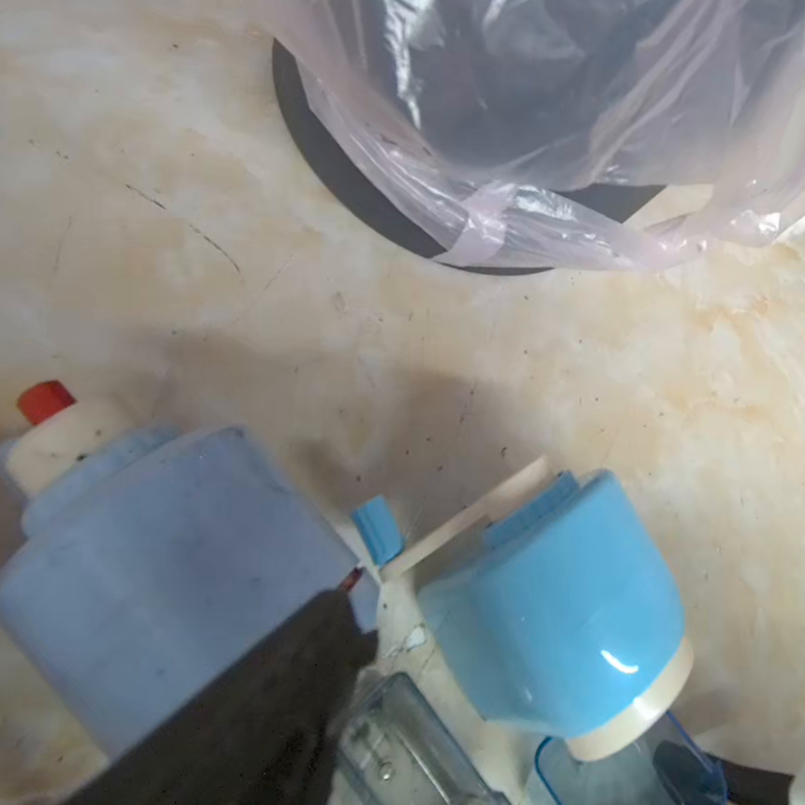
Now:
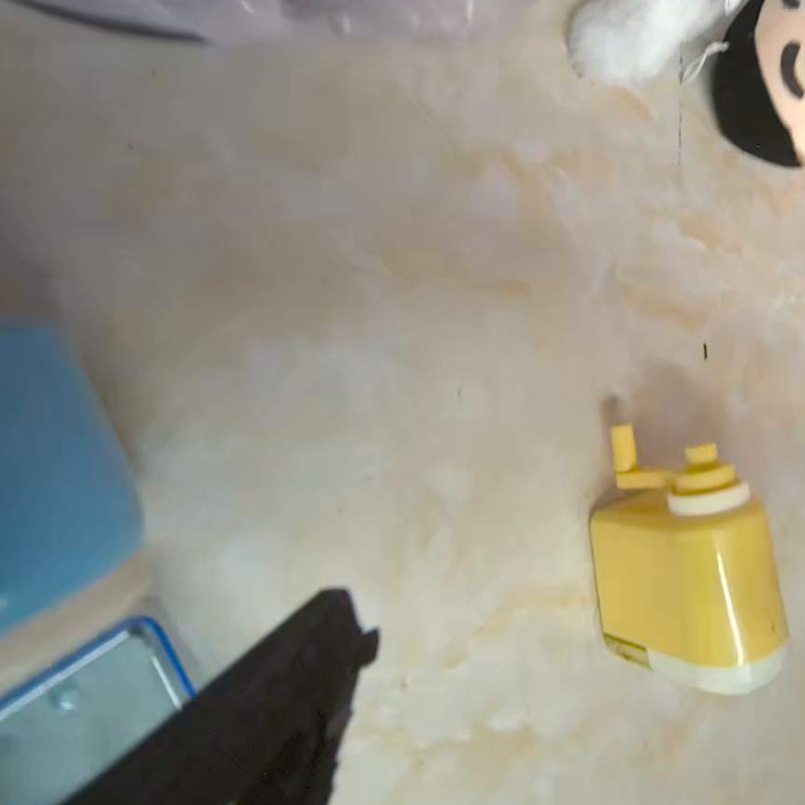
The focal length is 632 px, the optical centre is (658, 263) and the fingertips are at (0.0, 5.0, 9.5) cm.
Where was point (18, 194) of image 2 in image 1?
[480, 398]
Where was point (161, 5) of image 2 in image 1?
[624, 256]
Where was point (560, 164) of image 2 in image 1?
[756, 309]
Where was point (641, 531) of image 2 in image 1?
out of view
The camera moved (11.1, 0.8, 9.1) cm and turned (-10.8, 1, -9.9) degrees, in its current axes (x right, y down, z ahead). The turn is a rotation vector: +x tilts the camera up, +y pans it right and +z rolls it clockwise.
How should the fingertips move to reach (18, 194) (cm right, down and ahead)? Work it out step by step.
Match in image 1: (480, 398)
Lens distortion: small
Without the rotation = (480, 398) rotated by (10.8, -1, 9.9) degrees = (461, 245)
Disparity in x = 461 - 18 = 443 px
Pixels from centre = 461 - 658 = -197 px
Depth = (focal length · move right - pixels from centre · move ahead) / disparity = (632 · 11.1 - (-197) · 9.1) / 443 = (7015.2 - (-1792.7)) / 443 = 8807.9 / 443 = 19.9 cm
Right of the camera ≈ -20.3 cm
Down from the camera ≈ -2.0 cm
From the fingertips = (right, down, depth) - fingertips = (-20.3, -2.0, 19.9) - (0.0, 5.0, 9.5) = (-20.3, -7.0, 10.4) cm
Between the fingers? no
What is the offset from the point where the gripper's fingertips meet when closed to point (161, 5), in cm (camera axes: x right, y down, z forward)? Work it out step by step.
Match in image 1: (624, 256)
Lens distortion: small
Without the rotation = (624, 256) rotated by (10.8, -1, 9.9) degrees = (624, 129)
Disparity in x = 624 - 161 = 463 px
Pixels from centre = 624 - 658 = -34 px
Depth = (focal length · move right - pixels from centre · move ahead) / disparity = (632 · 11.1 - (-34) · 9.1) / 463 = (7015.2 - (-309.4)) / 463 = 7324.6 / 463 = 15.8 cm
Right of the camera ≈ -12.5 cm
Down from the camera ≈ -6.1 cm
From the fingertips = (right, down, depth) - fingertips = (-12.5, -6.1, 15.8) - (0.0, 5.0, 9.5) = (-12.5, -11.1, 6.3) cm
Between the fingers? no
